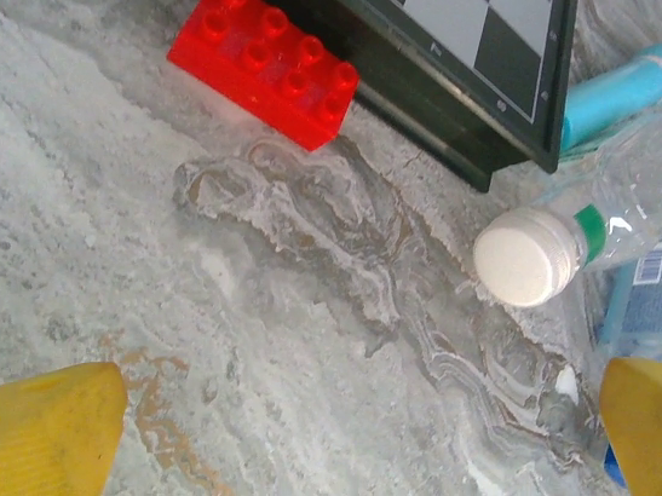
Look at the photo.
Putting the white-capped bottle at 614,208 into the spot the red block at 263,57 currently occupies means moving it which way in the image, right or left?
(a) right
(b) left

(b) left

If the white-capped bottle at 614,208's image x-coordinate (increasing rightward) were mistakenly reported using the red block at 263,57's, would the value be too small or too large?
(a) too small
(b) too large

(a) too small

